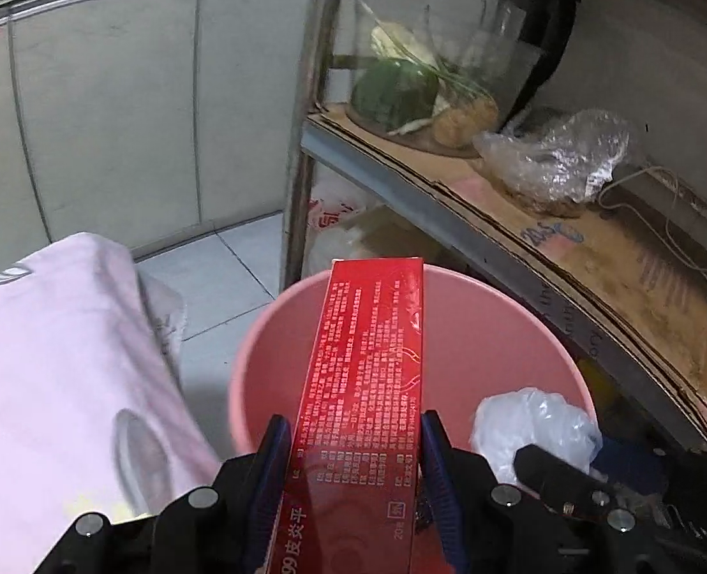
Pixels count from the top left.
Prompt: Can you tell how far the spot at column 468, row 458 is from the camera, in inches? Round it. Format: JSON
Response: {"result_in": 4}

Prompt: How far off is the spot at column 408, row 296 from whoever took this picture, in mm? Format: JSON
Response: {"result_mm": 153}

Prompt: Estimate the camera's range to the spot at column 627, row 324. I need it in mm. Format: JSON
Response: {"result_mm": 245}

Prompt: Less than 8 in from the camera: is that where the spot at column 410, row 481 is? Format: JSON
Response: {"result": true}

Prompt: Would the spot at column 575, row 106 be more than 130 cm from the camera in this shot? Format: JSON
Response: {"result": false}

